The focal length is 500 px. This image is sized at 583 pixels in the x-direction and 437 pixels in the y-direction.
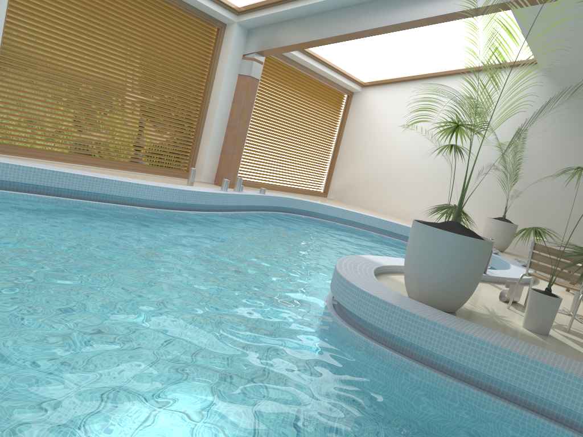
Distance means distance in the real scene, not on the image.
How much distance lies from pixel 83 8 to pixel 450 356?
7.09 meters

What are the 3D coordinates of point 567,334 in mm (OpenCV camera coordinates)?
(2387, 1000, 4360)

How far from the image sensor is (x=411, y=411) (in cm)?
273

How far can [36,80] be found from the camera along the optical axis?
720cm

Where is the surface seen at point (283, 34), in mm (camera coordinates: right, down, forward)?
(-140, -3362, 9217)

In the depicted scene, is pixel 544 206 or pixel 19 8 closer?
pixel 19 8

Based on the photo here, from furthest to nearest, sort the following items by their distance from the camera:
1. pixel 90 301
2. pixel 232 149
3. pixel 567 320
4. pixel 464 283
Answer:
pixel 232 149 > pixel 567 320 > pixel 464 283 > pixel 90 301

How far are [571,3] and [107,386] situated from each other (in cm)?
895

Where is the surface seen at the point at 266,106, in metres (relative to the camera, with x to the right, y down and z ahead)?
(-0.58, -2.55, 11.50)

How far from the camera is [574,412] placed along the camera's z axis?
304cm

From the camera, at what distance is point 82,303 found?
3.09 m

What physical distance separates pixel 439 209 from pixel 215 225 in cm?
330

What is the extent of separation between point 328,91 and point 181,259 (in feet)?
31.5

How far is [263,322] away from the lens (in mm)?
3537

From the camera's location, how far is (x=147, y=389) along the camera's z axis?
7.51 feet

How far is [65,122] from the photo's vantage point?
7736 mm

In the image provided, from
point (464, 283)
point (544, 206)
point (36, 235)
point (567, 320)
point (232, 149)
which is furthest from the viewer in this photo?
point (544, 206)

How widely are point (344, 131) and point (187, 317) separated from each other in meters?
11.4

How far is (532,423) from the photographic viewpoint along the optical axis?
9.69ft

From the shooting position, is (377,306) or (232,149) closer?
(377,306)

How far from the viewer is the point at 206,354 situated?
2807mm

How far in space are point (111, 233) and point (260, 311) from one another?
2.10 metres

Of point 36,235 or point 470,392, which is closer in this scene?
point 470,392
